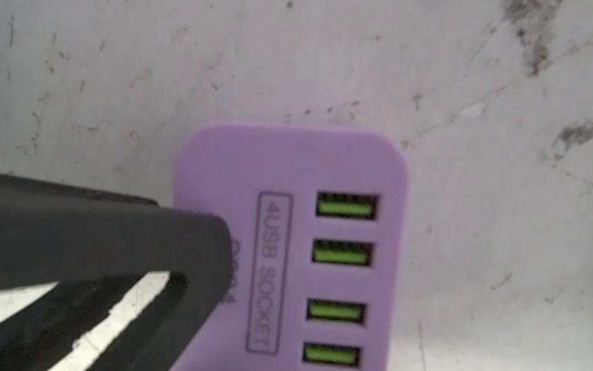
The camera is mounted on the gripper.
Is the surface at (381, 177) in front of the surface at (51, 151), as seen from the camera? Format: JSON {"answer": true}
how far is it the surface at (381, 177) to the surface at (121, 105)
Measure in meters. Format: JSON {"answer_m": 0.072}
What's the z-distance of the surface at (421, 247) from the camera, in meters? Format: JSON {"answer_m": 0.137}
